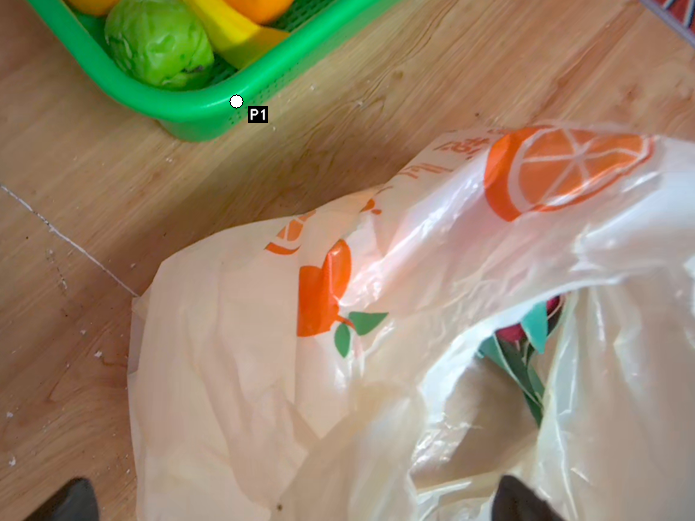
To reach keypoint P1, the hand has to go left.
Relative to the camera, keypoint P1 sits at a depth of 23 cm.
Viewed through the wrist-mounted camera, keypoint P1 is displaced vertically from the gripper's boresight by 6 cm up.
